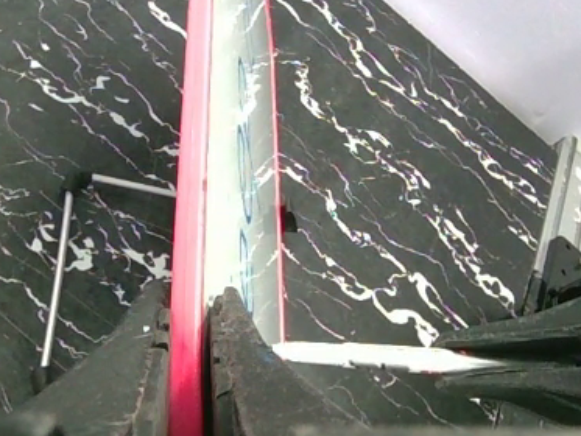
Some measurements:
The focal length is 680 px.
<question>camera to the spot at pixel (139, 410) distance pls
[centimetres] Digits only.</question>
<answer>7.7</answer>
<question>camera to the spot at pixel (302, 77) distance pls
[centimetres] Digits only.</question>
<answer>62.7</answer>
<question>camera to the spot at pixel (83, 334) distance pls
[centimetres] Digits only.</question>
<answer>38.1</answer>
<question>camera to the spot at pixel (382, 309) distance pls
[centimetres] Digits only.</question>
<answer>53.1</answer>
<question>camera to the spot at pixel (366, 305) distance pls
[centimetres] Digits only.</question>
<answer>52.4</answer>
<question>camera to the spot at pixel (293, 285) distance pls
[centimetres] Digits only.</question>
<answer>49.3</answer>
